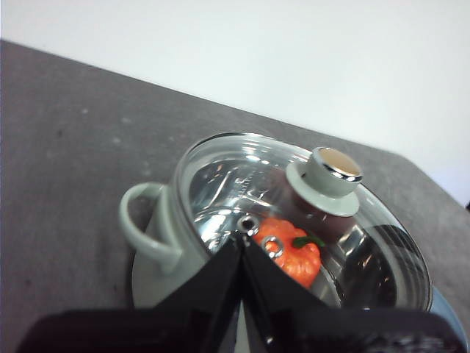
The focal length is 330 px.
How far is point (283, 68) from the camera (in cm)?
81.5
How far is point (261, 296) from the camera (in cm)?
8.4
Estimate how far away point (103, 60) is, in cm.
68.2
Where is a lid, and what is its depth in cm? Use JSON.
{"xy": [239, 180], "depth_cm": 36.6}
